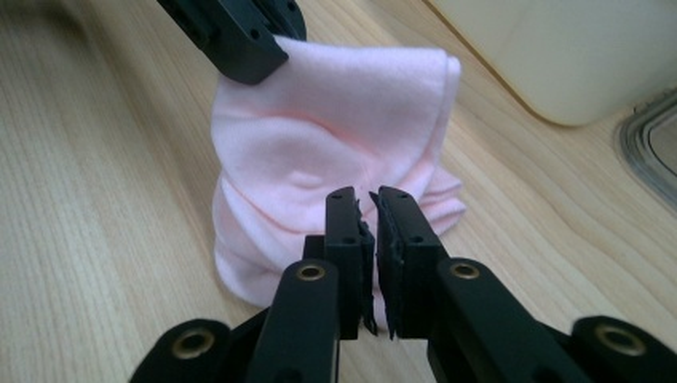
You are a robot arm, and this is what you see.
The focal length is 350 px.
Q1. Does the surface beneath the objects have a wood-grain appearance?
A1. Yes, it does.

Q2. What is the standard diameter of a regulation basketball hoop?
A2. 18 inches (about 46 cm).

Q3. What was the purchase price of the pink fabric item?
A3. The photo cannot show that.

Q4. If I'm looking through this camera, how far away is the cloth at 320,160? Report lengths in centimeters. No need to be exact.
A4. 11

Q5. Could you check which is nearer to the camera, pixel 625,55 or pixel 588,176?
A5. pixel 625,55

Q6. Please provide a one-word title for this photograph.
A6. Folding

